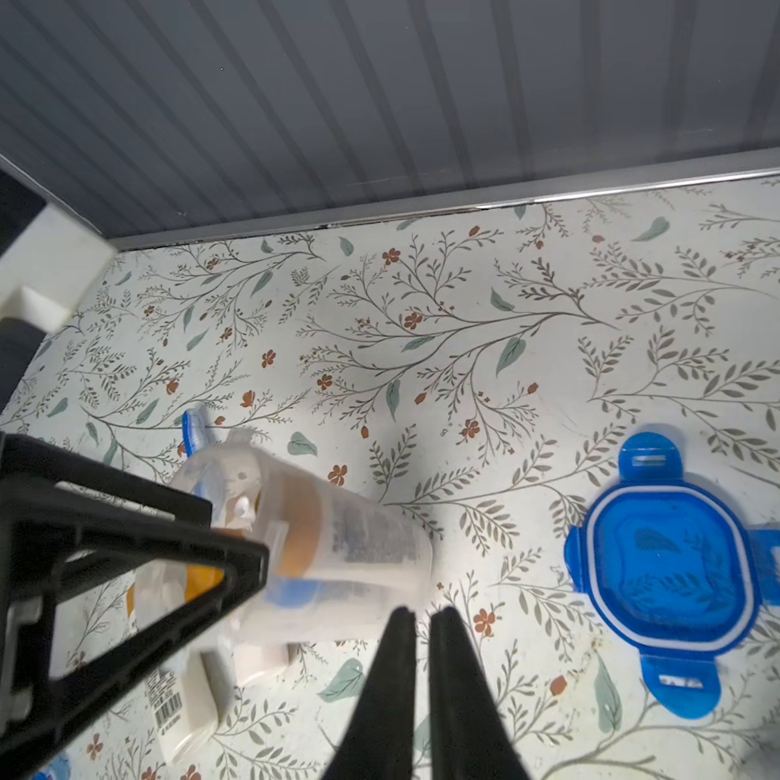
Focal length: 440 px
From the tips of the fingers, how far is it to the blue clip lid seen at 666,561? The separation between the fingertips and the blue clip lid seen at 666,561 measures 7.9 inches.
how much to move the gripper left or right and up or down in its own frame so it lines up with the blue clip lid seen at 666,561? The in-plane displacement from the gripper axis to the blue clip lid seen at 666,561 amounts to 5.1 inches right and 4.0 inches down.
